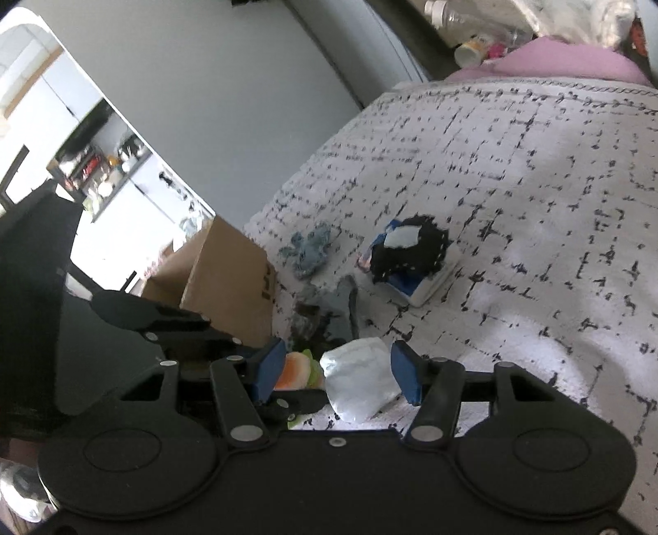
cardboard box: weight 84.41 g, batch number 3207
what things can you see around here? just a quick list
cardboard box, crumpled scraps, patterned cloth, plastic bottle, black gripper
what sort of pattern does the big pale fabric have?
it's covered in short, broken dark dashes and marks on a whitish background.
Of the two, the open cardboard box at (222,280) and the spot at (169,174), which one is farther back? Answer in JSON.
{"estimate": "spot at (169,174)"}
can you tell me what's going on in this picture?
a black gripper is reaching over a patterned cloth surface with a few crumpled items on it, next to a cardboard box and with a room visible in the background.
Hey, which is nearer the camera, the spot at (528,54) or the spot at (91,131)? Answer in JSON.
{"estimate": "spot at (528,54)"}
Find the distance between the point at (360,382) and the camera. Report lengths in cm. Answer in JSON.
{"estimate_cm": 16.2}
how far away is the point at (360,382) from the open cardboard box at (222,280)
Report lengths in cm. Answer in JSON.
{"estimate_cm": 15.9}
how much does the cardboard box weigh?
the cardboard box weighs 84.41 g.
